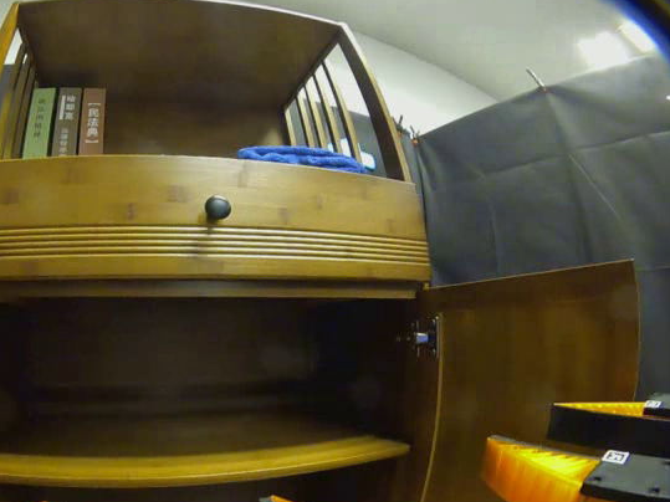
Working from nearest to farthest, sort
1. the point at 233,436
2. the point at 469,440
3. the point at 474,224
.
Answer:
the point at 469,440, the point at 233,436, the point at 474,224

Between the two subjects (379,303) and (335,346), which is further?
(335,346)

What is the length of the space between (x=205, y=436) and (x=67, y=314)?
1.248ft

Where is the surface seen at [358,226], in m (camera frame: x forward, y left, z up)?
(0.475, -0.029, 0.032)

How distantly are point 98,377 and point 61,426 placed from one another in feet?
0.526

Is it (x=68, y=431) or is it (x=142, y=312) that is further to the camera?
(x=142, y=312)

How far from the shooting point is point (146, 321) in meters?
0.672

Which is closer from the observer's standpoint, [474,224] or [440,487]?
[440,487]

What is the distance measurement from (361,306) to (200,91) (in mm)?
654

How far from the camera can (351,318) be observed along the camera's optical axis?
26.22 inches

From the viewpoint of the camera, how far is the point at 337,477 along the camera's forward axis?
23.78 inches

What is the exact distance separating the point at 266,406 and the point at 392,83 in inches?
61.58

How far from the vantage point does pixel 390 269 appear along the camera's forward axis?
0.476 meters

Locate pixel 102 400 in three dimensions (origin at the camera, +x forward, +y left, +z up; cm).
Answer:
(58.2, 40.9, -31.2)

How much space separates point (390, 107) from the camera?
1555 millimetres

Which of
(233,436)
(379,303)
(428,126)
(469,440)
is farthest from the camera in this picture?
(428,126)

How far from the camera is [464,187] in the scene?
1.306 m

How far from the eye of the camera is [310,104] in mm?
854

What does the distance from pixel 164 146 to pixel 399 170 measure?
55.0 cm

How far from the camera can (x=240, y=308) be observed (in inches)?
30.54

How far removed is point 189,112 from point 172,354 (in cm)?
64.5

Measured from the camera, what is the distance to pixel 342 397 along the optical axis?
657mm

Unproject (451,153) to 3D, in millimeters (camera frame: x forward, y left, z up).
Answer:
(1372, -452, 395)
